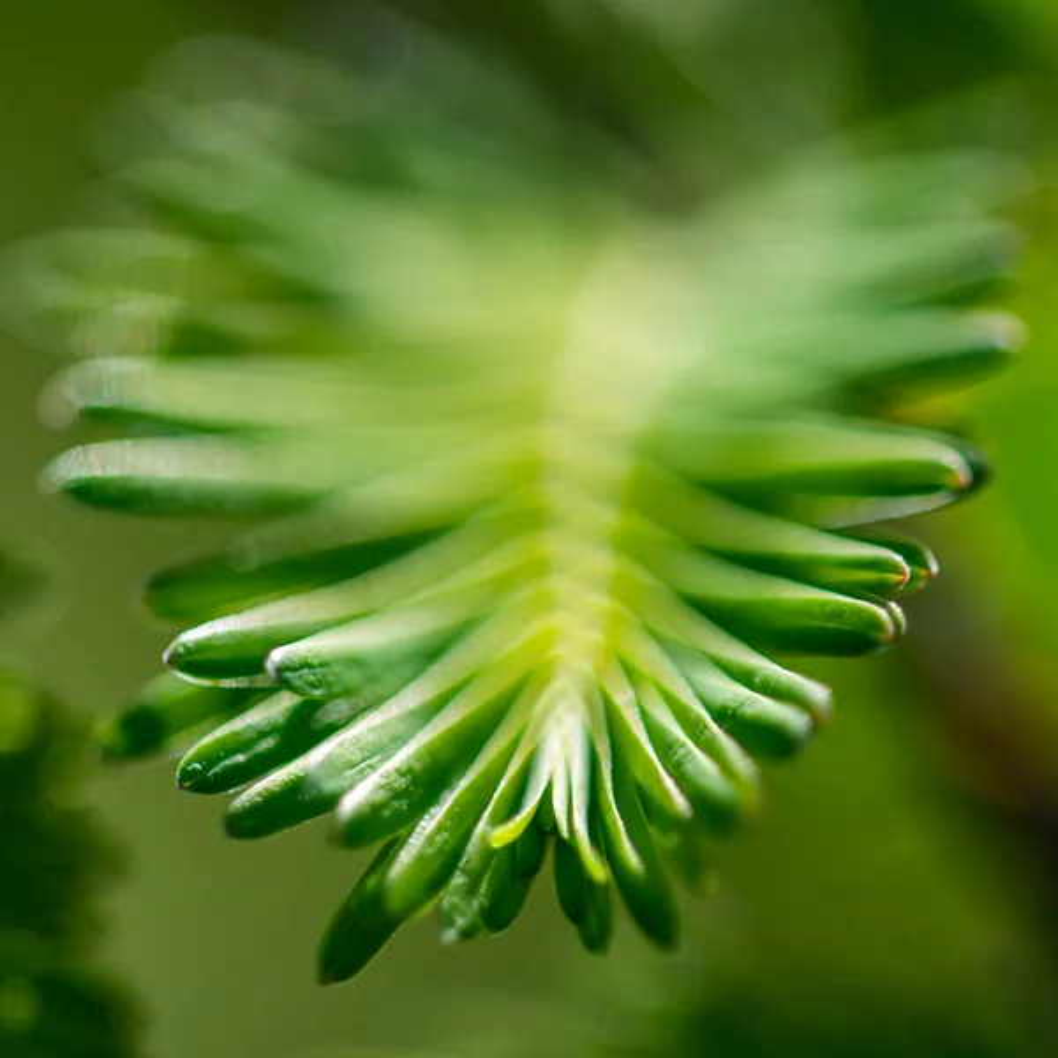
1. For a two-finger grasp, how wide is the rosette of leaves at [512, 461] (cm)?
3.0cm
